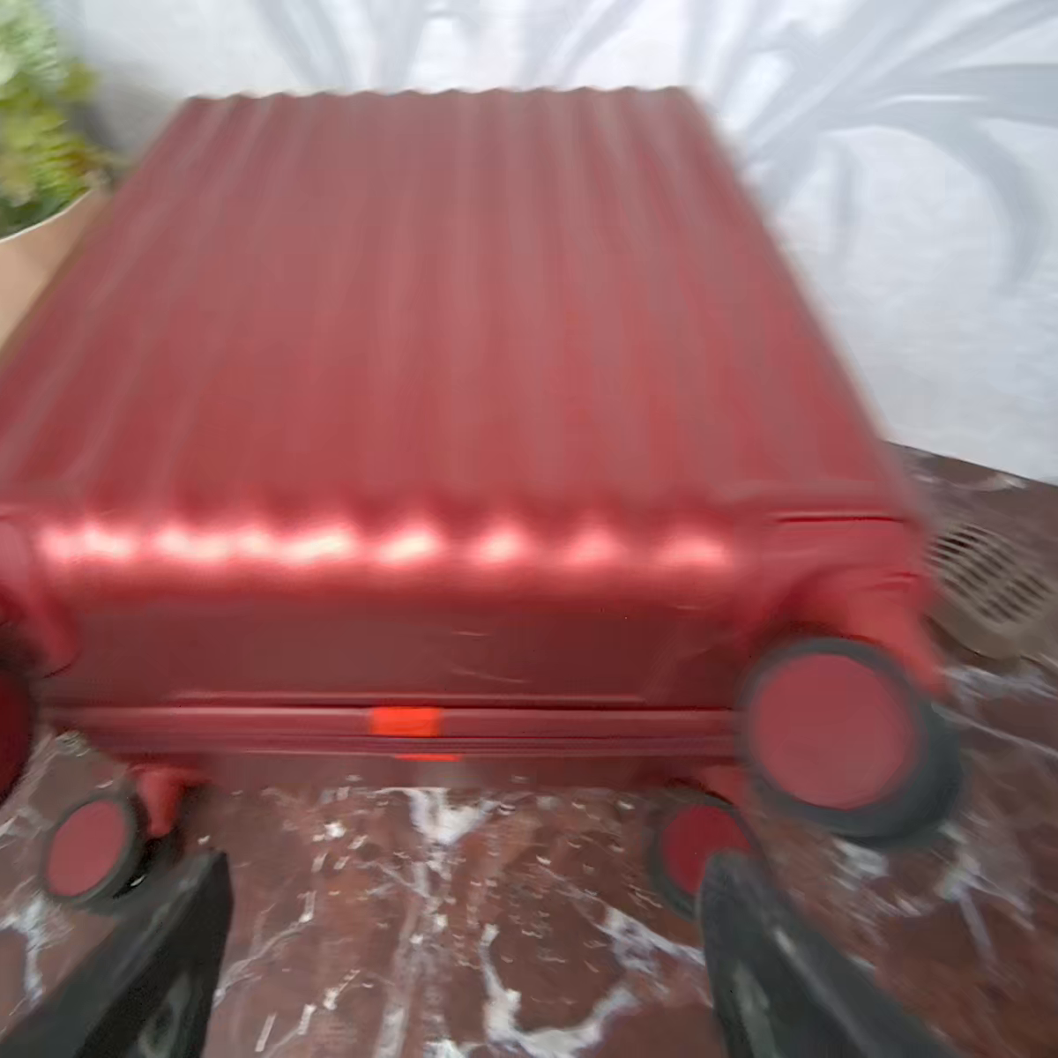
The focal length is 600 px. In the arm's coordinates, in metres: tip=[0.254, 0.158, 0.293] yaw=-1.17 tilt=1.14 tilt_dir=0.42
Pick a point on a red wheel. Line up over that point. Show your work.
Red wheel: pixel (700, 828)
Spot straight below the gripper: (482, 993)
Error right in the image ≈ 0.120 m
Error up in the image ≈ 0.068 m
Image right, in the arm's axes = (cos(yaw), sin(yaw)) = (cos(-1.17), sin(-1.17)) = (0.390, -0.921)
Image up, in the arm's axes = (-sin(yaw), cos(yaw)) = (0.921, 0.390)
Move = error right × image right + error up × image up = 0.120 × (0.390, -0.921) + 0.068 × (0.921, 0.390) = (0.109, -0.084) m
Target = tip + move = (0.254, 0.158) + (0.109, -0.084) = (0.363, 0.074) m
Length of the move = √(0.109² + (-0.084)²) = 0.138 m
Lined up before the move (within 0.02 m)? 0.138 ≥ 0.02, so no
